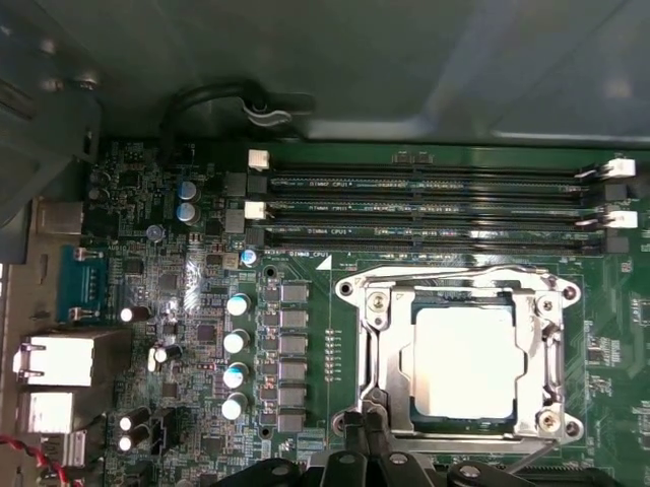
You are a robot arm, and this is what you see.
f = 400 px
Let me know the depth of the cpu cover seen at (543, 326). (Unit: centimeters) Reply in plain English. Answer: 16.2cm or so.
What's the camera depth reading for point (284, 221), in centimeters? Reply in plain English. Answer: Approximately 16.8cm.
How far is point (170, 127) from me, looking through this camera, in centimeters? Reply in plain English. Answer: It's roughly 14.3cm from the lens.
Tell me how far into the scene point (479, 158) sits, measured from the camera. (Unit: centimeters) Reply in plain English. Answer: Its depth is about 17.1cm.
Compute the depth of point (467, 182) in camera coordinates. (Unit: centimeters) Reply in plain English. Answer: 17.0cm from the camera.
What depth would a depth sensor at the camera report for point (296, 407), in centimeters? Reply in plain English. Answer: It's about 16.3cm away.
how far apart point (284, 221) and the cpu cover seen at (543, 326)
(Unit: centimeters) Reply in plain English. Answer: Looks like 11.4cm.
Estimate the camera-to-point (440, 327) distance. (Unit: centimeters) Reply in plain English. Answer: Approximately 16.0cm.
